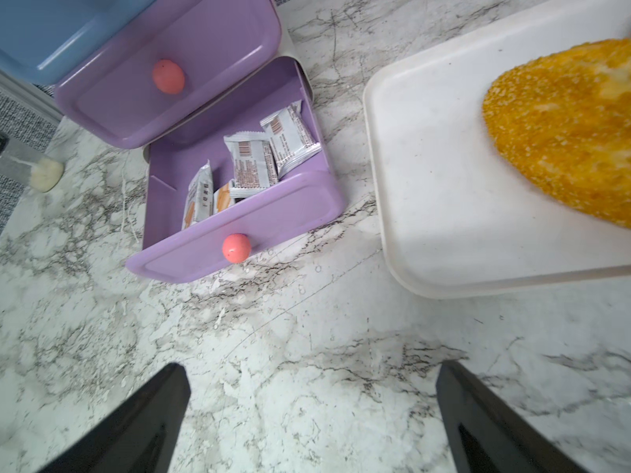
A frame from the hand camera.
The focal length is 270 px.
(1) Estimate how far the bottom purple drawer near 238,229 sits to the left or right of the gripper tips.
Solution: 6.2 centimeters left
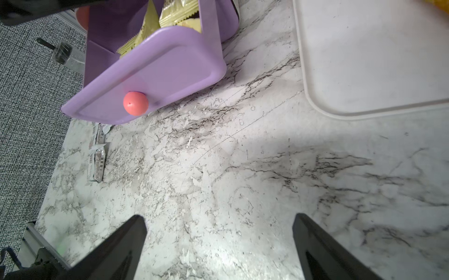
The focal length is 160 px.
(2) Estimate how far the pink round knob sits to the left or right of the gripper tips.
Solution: 8.4 centimeters left
